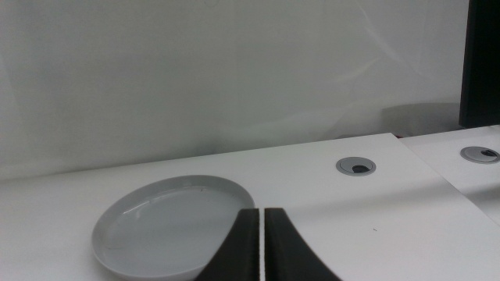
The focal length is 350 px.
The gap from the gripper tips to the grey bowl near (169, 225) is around 33.4 centimeters.
